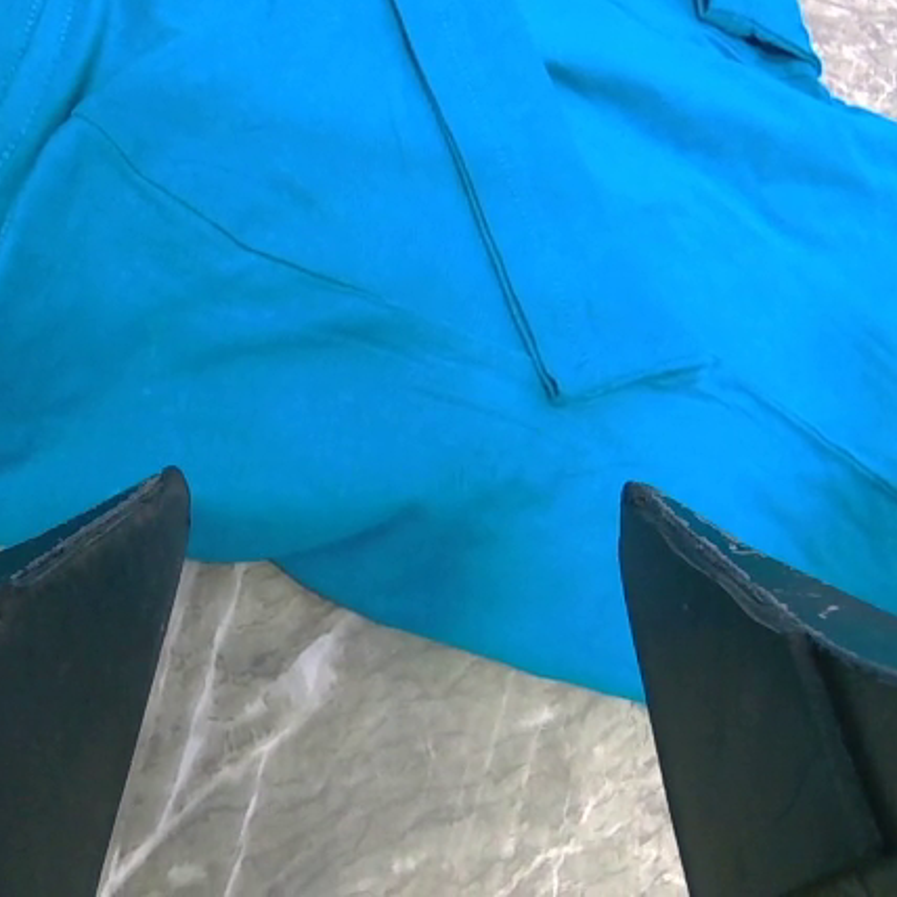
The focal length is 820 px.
pointing line of jaws within 0.6 inches of the turquoise t-shirt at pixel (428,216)
(yes/no) no
Along the viewing direction, how far away is the turquoise t-shirt? approximately 9.6 inches
